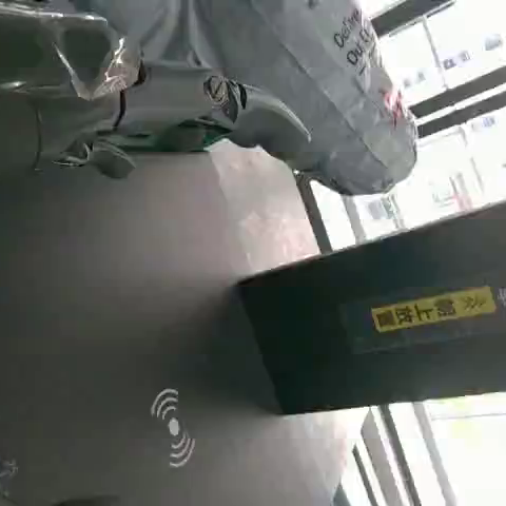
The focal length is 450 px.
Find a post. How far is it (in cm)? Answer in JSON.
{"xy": [456, 306], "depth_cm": 34.3}
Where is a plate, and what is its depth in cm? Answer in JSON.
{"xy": [109, 317], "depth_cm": 30.6}
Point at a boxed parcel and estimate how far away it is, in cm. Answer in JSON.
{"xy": [330, 84], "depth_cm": 20.4}
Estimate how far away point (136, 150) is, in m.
0.404
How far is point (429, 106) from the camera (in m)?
2.440
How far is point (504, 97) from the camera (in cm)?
225.2
